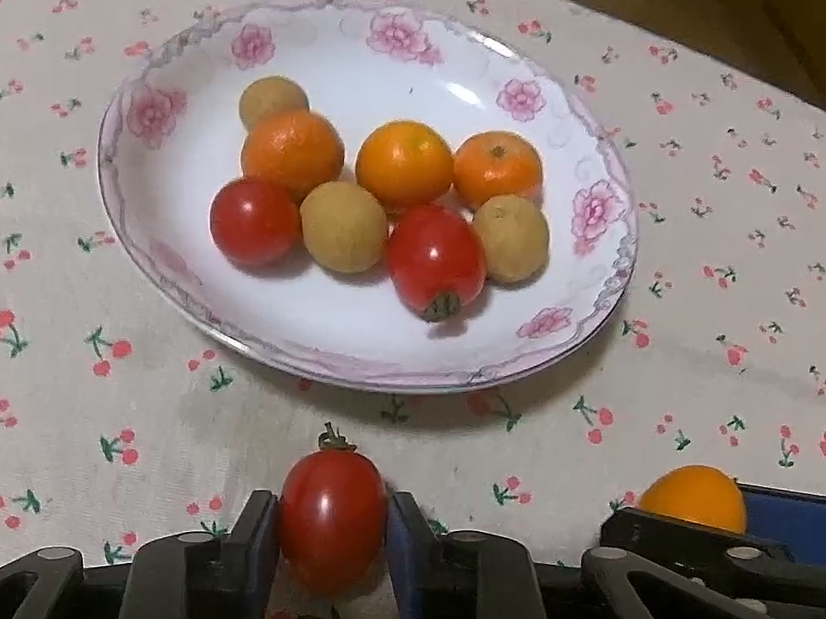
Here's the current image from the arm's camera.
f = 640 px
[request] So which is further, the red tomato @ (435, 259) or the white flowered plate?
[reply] the white flowered plate
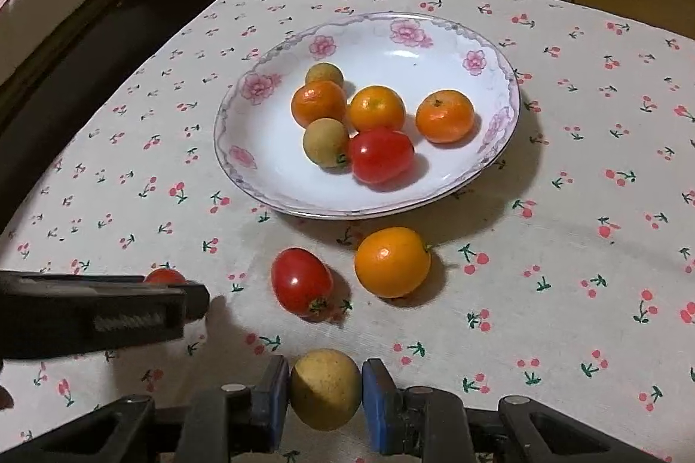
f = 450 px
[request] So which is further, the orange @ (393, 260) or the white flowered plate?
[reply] the white flowered plate
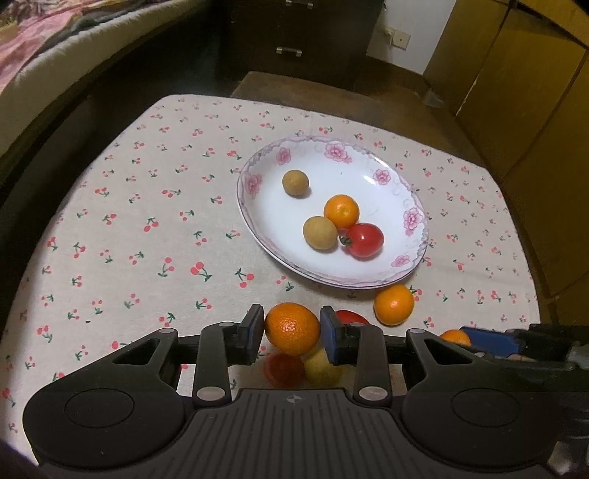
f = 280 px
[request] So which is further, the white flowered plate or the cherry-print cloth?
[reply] the white flowered plate
